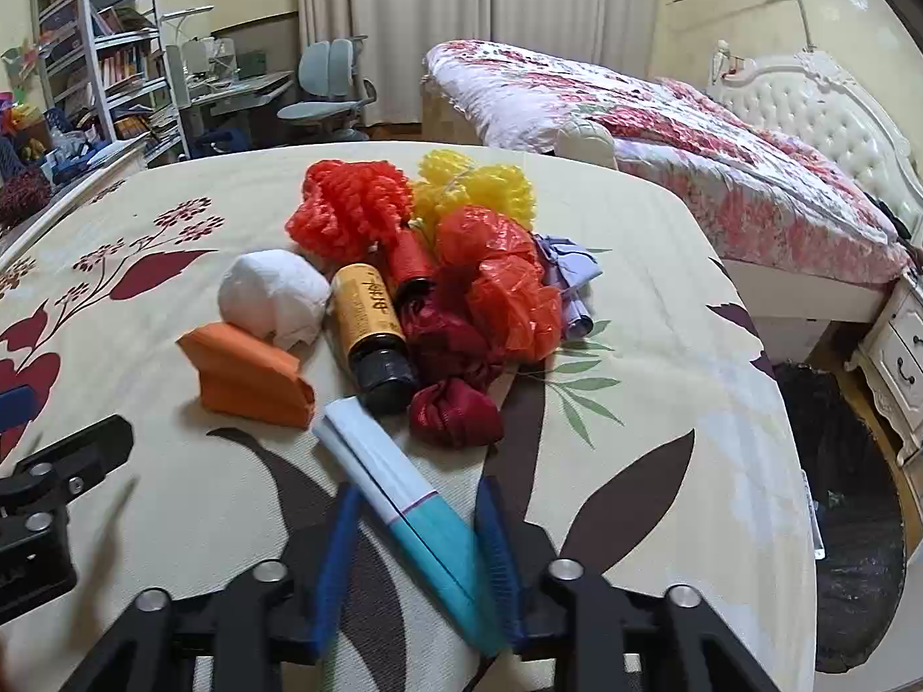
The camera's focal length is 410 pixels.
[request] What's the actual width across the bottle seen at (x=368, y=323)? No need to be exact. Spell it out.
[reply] twenty-three millimetres
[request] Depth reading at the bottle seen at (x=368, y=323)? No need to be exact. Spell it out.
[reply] one hundred forty-five millimetres
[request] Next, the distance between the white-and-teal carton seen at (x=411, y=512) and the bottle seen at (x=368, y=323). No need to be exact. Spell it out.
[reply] sixty-nine millimetres
